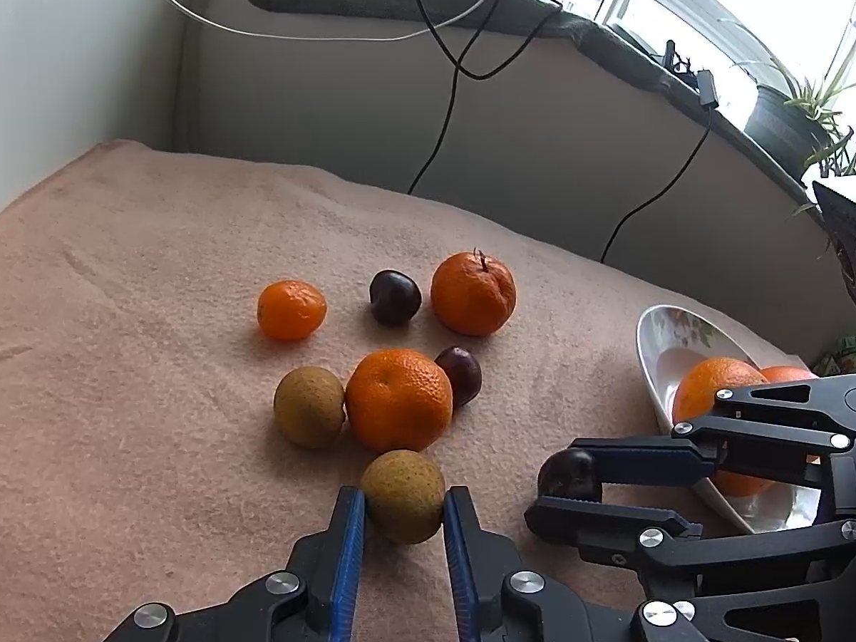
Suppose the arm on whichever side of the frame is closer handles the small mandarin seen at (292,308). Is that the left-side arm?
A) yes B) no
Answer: A)
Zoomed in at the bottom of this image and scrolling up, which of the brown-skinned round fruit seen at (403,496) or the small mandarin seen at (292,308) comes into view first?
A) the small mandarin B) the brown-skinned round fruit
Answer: B)
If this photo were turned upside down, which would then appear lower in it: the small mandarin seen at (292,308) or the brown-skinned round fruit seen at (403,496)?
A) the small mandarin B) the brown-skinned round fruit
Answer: A)
